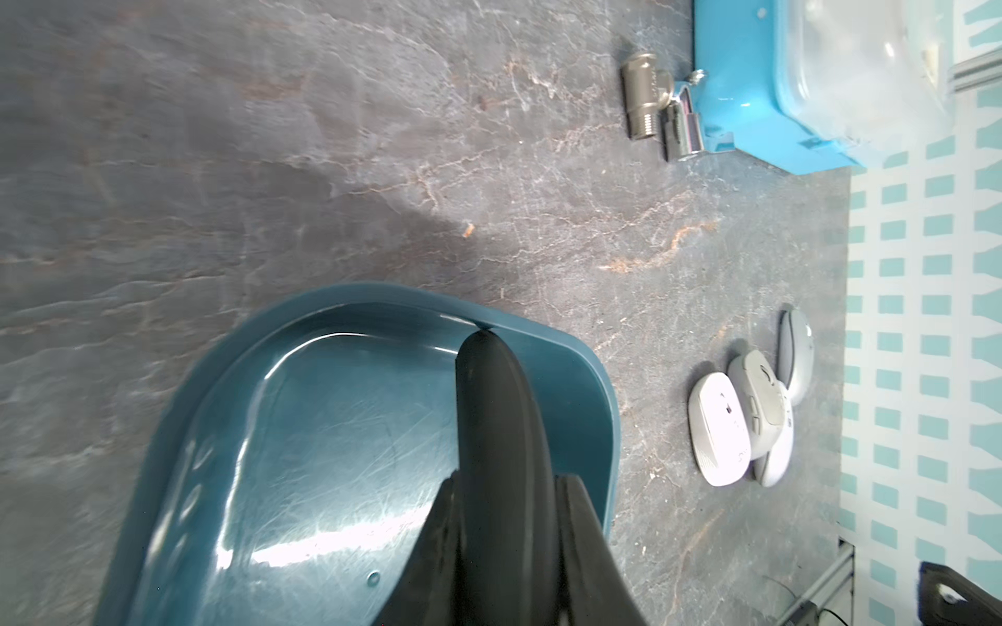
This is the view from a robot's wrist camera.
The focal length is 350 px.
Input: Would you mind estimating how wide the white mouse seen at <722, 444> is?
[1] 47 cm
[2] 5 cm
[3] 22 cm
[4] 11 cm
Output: [2]
